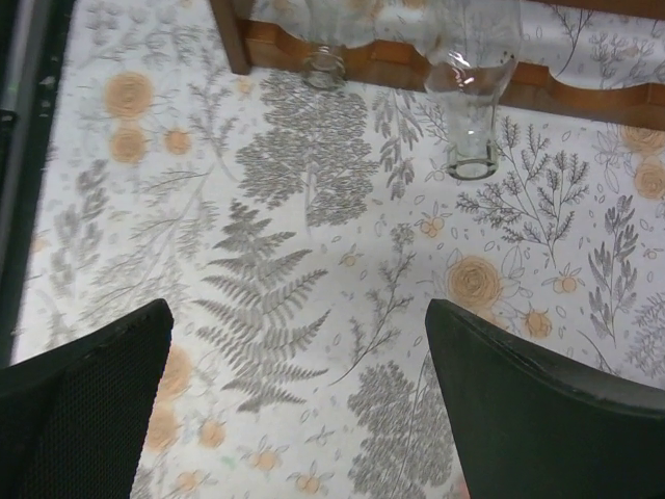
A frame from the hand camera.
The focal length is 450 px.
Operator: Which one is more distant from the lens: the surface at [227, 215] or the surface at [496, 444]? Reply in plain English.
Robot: Of the surface at [227, 215] and the surface at [496, 444], the one sitting further away is the surface at [227, 215].
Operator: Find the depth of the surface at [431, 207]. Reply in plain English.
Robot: Relative to the camera, the surface at [431, 207] sits at a depth of 34.7 centimetres.
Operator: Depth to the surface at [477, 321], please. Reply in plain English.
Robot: The distance between the lens and the surface at [477, 321] is 12.3 centimetres.
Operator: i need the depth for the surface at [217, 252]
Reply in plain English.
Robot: Looking through the camera, the surface at [217, 252] is about 33.4 centimetres away.
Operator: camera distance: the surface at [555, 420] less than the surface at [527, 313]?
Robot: Yes
